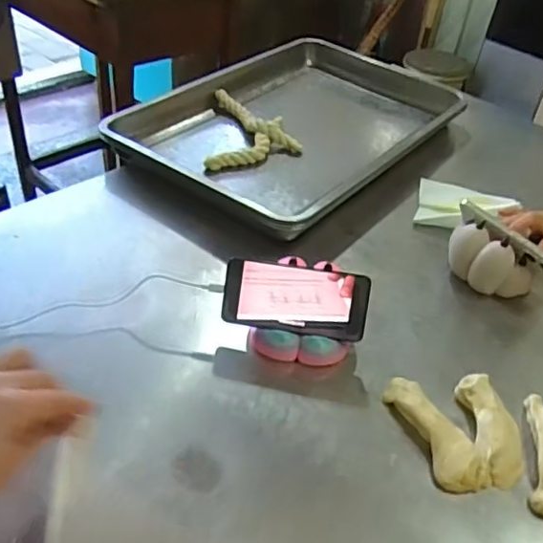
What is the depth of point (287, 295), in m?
0.66
